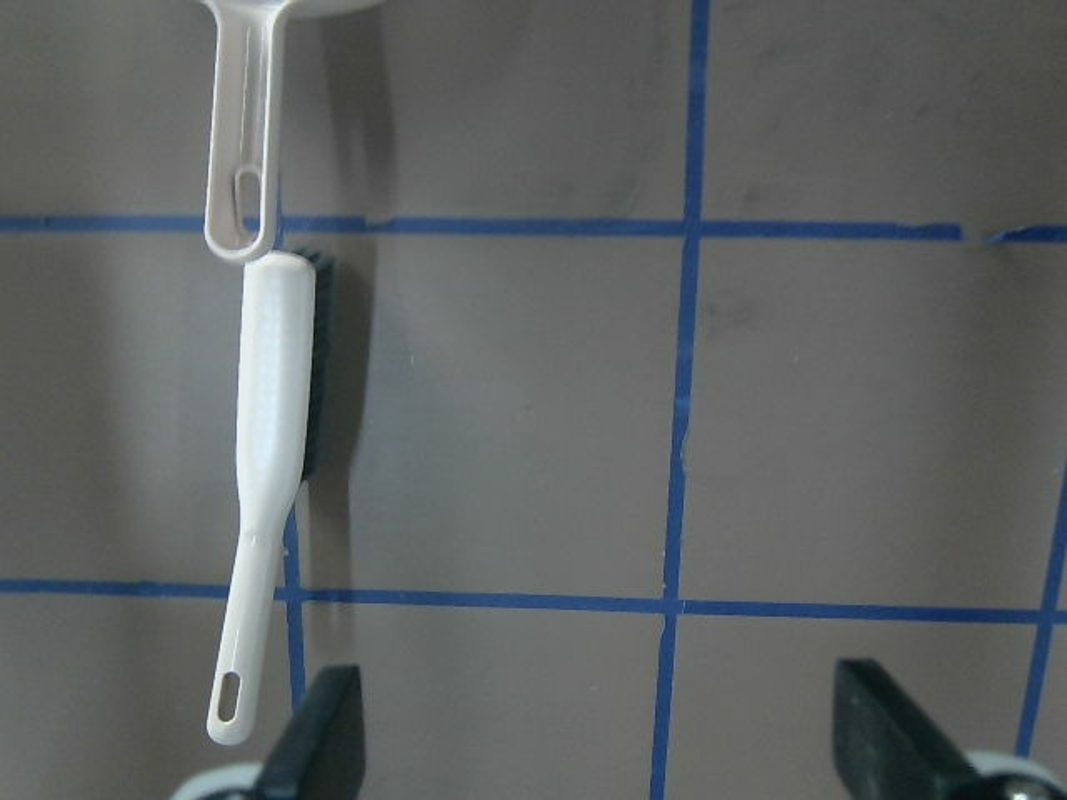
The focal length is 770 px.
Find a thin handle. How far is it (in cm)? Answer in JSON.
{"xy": [242, 162], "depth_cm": 39.0}
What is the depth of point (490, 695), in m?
0.52
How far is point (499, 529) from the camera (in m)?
0.49
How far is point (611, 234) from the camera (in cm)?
44.8
